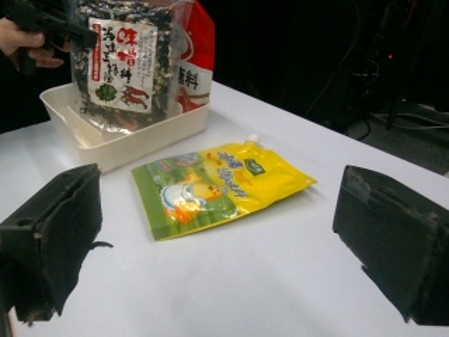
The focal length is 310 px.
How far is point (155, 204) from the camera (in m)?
0.347
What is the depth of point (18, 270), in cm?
6.3
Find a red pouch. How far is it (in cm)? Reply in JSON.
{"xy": [195, 63], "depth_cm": 44.9}
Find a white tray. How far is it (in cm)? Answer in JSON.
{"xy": [122, 150], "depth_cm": 42.1}
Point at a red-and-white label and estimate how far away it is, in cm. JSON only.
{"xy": [119, 69], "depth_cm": 42.5}
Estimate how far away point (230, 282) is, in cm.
28.1
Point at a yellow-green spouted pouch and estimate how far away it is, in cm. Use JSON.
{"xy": [216, 186], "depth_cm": 36.5}
